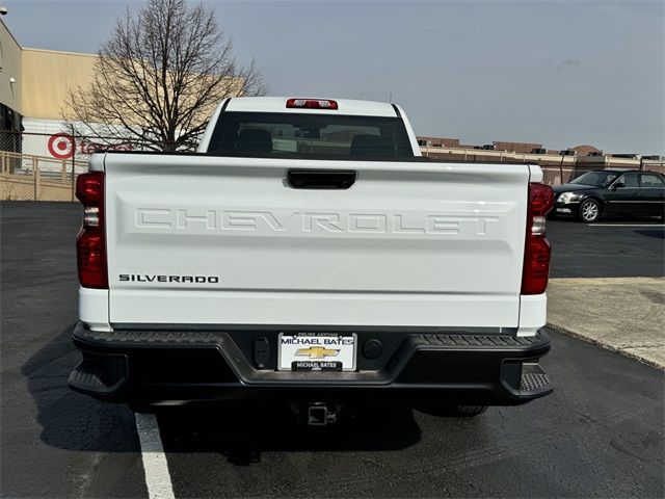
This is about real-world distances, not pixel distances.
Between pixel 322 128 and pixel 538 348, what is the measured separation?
8.80ft

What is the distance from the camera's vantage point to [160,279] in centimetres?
266

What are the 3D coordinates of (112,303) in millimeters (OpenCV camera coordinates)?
(-1027, 250, 2660)

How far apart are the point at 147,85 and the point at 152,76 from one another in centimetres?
46

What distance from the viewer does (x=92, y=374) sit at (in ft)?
9.02

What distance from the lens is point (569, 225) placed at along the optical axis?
16.5 meters

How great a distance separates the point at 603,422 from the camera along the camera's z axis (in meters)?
3.99

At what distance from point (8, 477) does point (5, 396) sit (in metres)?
1.23

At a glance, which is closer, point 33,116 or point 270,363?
point 270,363

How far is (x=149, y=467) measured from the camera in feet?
10.4

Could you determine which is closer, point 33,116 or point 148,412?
point 148,412

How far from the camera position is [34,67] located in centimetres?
3534

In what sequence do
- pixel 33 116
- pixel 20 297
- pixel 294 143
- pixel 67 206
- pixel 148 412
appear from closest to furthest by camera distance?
pixel 148 412 → pixel 294 143 → pixel 20 297 → pixel 67 206 → pixel 33 116

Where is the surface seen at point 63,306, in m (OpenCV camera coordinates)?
(-3.15, 0.66, 6.68)

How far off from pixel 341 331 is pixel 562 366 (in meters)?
3.15

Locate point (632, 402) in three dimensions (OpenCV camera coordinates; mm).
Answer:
(2287, 1169, 4344)

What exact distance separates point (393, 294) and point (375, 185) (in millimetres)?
533

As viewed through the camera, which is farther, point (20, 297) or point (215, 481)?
point (20, 297)

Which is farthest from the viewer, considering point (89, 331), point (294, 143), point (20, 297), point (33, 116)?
point (33, 116)

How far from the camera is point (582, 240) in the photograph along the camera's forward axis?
44.2 feet

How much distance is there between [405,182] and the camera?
8.86 feet

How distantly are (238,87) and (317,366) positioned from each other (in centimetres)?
2299

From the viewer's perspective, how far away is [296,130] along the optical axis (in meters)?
4.70
